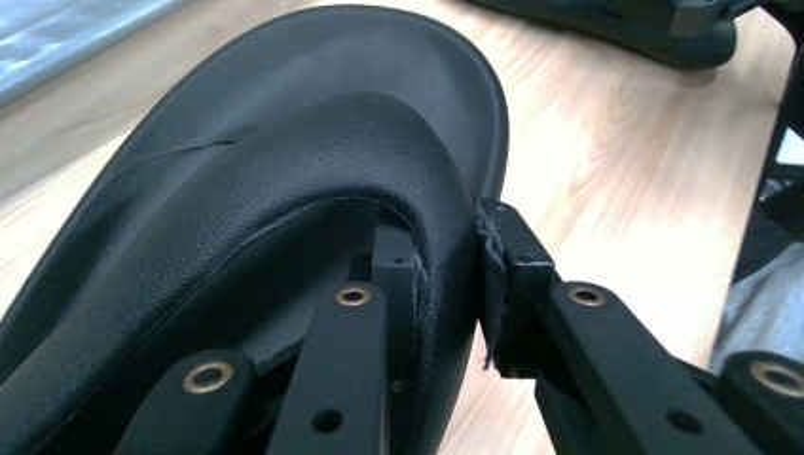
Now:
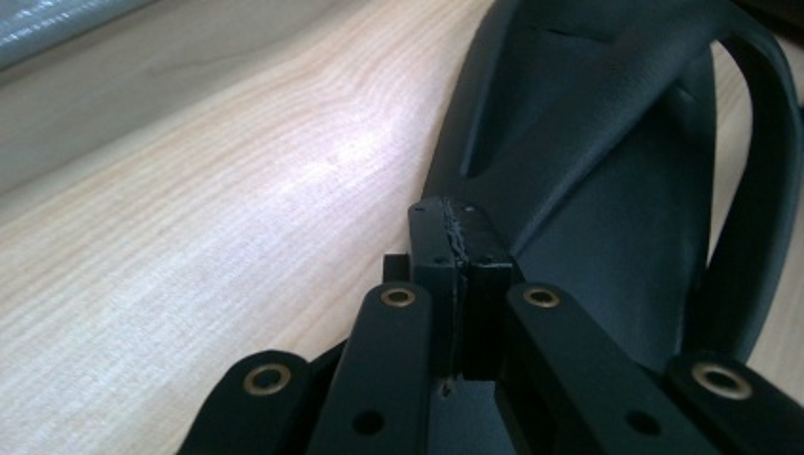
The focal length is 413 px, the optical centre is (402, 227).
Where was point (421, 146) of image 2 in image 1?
hidden
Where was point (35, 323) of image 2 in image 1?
out of view
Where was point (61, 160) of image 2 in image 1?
out of view
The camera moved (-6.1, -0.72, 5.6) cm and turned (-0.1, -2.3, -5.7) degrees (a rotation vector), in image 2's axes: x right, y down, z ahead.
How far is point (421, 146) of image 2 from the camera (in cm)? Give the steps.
In image 1: hidden, so can't triangulate
Depth by eye ≈ 15.9 cm
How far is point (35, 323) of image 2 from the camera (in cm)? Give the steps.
In image 1: out of view, so can't triangulate
Depth by eye ≈ 10.9 cm
